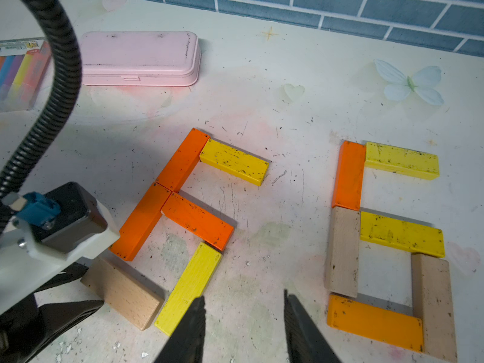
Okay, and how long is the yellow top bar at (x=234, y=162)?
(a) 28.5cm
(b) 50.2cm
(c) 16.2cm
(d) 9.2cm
(d)
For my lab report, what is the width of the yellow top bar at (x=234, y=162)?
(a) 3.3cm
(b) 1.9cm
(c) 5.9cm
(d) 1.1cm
(a)
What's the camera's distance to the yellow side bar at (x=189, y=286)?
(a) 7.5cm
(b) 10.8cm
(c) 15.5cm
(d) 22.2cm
(d)
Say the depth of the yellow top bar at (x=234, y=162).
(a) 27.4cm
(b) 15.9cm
(a)
